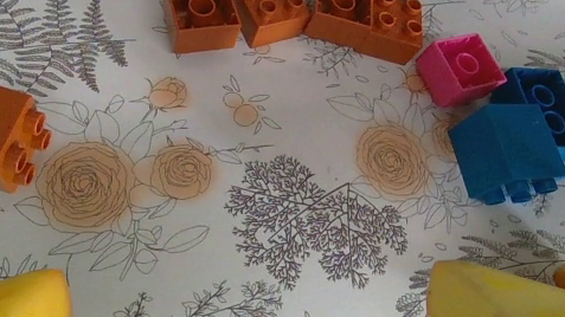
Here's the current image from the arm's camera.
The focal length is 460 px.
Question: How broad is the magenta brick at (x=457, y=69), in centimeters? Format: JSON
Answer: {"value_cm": 3.8}

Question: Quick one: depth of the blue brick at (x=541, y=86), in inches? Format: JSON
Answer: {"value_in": 9.7}

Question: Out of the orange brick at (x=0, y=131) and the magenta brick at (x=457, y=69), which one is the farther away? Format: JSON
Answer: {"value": "magenta brick"}

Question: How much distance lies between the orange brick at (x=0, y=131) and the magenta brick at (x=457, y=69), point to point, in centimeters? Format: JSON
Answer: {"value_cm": 21.8}

